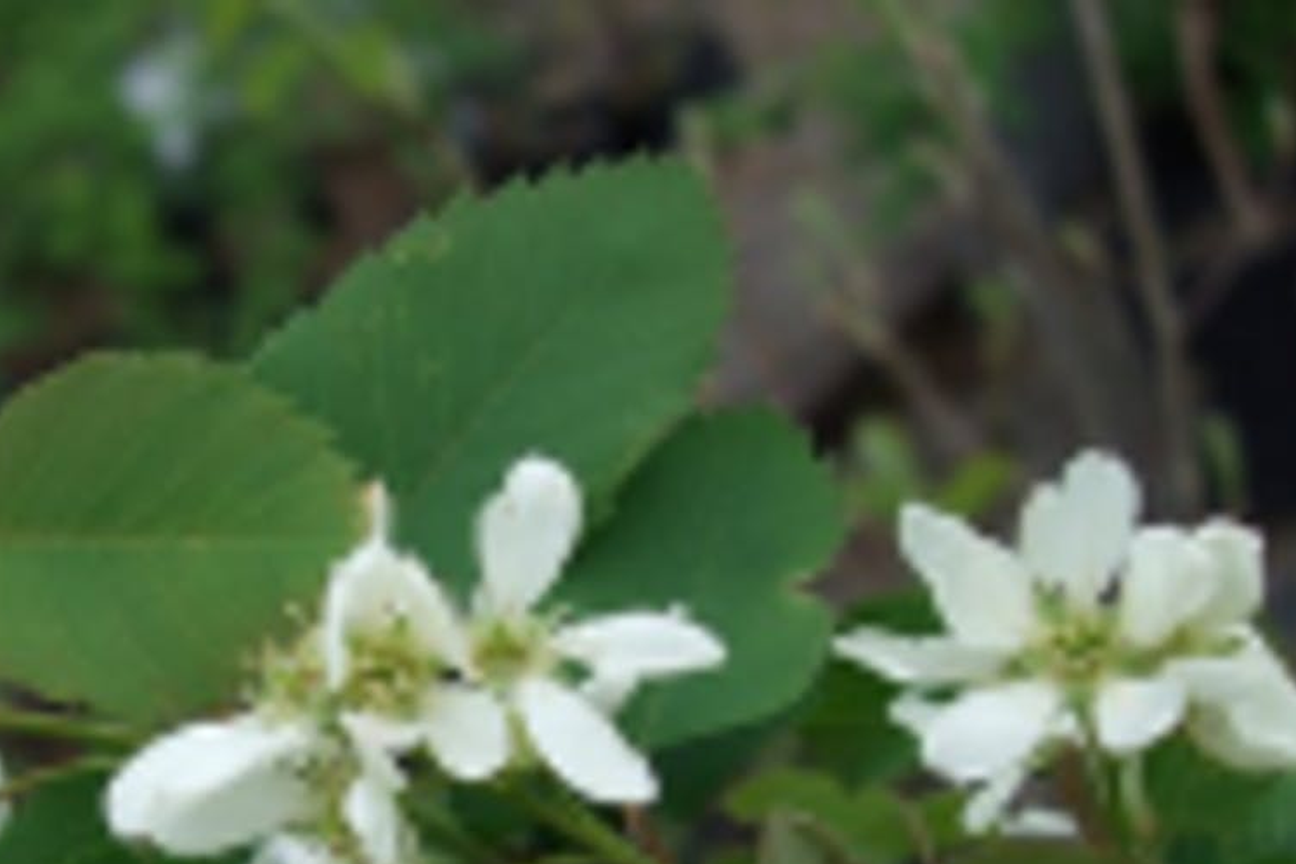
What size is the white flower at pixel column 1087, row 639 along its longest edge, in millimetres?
35mm
